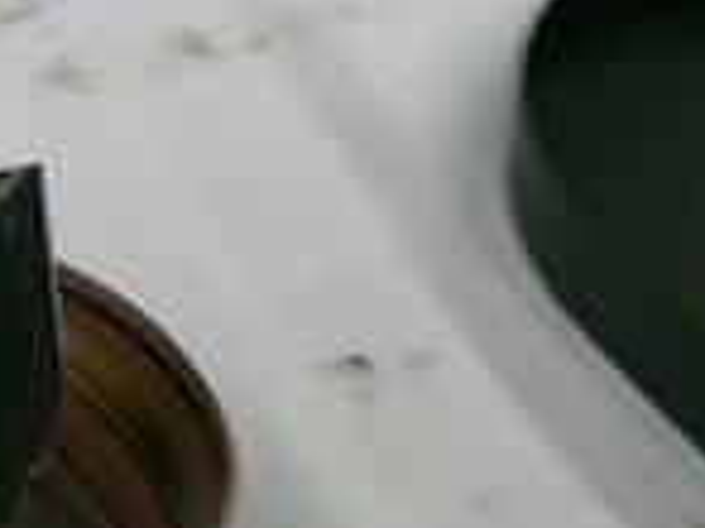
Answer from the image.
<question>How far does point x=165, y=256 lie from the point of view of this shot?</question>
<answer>Somewhere near 24.2 cm.</answer>
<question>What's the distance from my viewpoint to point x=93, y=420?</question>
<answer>It's roughly 12.7 cm from the lens.</answer>
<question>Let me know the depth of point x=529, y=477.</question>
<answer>I'd say 20.4 cm.</answer>
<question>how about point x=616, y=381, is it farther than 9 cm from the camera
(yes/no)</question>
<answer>yes</answer>
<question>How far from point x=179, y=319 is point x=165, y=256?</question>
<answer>approx 1.9 cm</answer>
